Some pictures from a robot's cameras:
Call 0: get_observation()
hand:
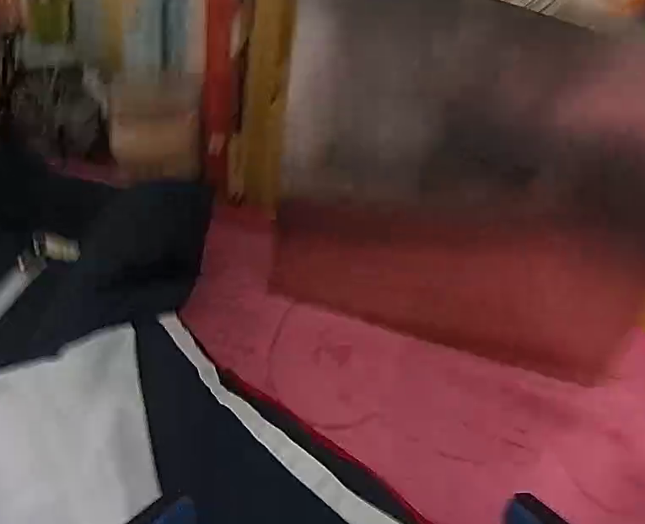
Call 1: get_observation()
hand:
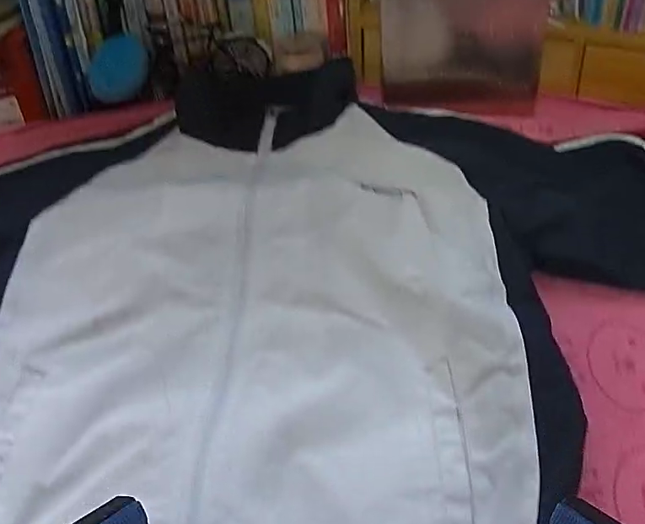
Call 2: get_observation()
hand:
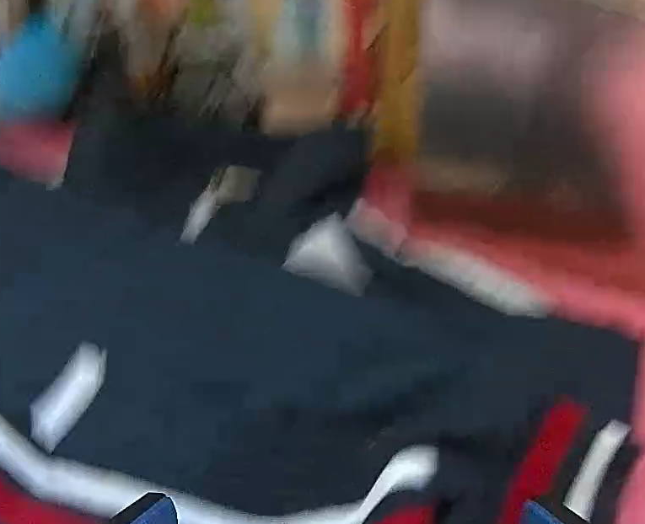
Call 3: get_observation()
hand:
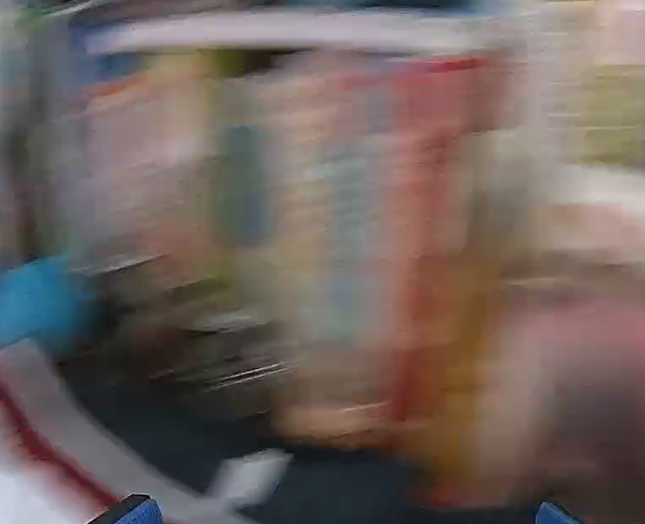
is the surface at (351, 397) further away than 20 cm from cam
yes

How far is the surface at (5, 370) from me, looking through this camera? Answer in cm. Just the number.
33

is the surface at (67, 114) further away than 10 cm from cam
yes

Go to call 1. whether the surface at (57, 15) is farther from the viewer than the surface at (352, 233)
yes

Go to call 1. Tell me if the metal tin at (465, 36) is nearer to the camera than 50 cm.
no

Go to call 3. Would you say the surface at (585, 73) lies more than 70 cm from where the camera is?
no

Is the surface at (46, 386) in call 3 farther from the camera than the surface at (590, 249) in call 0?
yes

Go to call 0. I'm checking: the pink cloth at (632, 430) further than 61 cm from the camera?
no

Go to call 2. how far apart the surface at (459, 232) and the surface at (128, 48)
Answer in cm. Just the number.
28

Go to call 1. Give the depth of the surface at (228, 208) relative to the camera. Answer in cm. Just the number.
48

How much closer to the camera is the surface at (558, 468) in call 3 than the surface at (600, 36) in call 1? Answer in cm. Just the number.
37

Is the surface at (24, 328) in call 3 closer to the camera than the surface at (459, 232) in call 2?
no

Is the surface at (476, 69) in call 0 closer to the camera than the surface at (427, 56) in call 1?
yes

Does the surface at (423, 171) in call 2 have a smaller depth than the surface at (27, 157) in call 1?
yes

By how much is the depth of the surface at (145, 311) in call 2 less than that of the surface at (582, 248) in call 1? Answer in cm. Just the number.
22

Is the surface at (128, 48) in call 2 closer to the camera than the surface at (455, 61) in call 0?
no

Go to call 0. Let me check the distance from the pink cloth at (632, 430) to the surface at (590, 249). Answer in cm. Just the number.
9

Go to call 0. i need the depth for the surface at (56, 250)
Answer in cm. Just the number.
28

